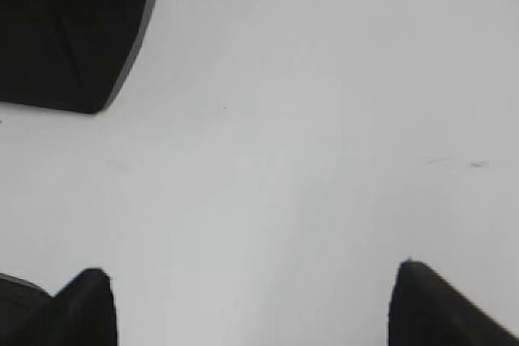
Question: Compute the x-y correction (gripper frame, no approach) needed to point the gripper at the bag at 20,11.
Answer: It's 125 mm left and 28 mm up.

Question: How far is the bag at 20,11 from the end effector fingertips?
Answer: It's 274 mm.

